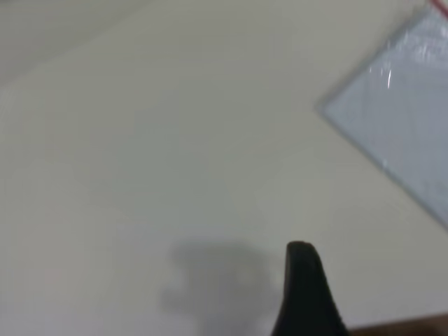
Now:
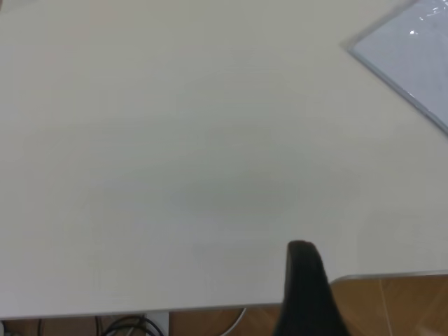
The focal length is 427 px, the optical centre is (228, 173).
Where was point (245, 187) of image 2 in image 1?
[234, 266]
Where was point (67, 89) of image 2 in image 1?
[62, 186]
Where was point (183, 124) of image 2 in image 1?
[173, 210]
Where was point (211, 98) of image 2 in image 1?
[194, 180]
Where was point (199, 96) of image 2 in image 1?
[184, 180]
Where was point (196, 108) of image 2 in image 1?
[182, 192]
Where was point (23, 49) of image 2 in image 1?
[11, 147]
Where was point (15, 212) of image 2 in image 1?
[44, 313]
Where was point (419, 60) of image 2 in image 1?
[383, 118]
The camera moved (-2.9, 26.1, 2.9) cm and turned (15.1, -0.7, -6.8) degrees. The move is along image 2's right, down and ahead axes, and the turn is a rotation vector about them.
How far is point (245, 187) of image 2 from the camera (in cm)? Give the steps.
Match in image 1: (234, 266)
Lens distortion: small
Corrected for the turn = (234, 266) rotated by (-15.1, 0.7, 6.8) degrees = (221, 394)
Shift in y = 394 - 187 = 207 px
Pixels from centre = 394 - 173 = 221 px
Depth = (focal length · move down - pixels from centre · move ahead) / shift = (427 · 26.1 - 221 · 2.9) / 207 = (11144.7 - 640.9) / 207 = 10503.8 / 207 = 50.7 cm
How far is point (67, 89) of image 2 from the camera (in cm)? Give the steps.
Match in image 1: (62, 186)
Lens distortion: small
Corrected for the turn = (62, 186) rotated by (-15.1, 0.7, 6.8) degrees = (55, 281)
Shift in y = 281 - 89 = 192 px
Pixels from centre = 281 - 173 = 108 px
Depth = (focal length · move down - pixels from centre · move ahead) / shift = (427 · 26.1 - 108 · 2.9) / 192 = (11144.7 - 313.2) / 192 = 10831.5 / 192 = 56.4 cm
